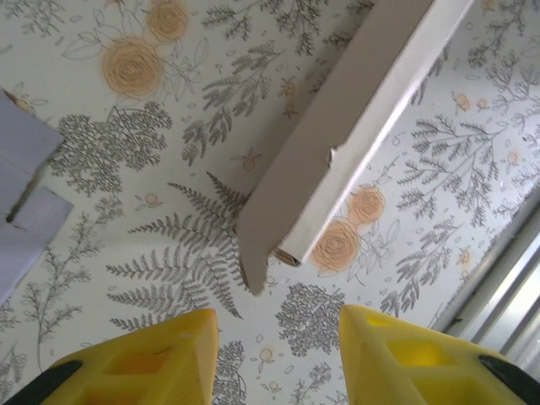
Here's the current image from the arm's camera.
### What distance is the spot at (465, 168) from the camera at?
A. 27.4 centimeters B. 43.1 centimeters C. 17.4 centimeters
A

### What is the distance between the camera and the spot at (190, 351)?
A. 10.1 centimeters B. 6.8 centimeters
B

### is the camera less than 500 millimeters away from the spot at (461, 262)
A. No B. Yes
B

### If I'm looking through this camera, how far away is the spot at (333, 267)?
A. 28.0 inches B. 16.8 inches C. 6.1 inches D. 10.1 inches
D

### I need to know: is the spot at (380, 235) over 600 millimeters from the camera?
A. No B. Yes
A

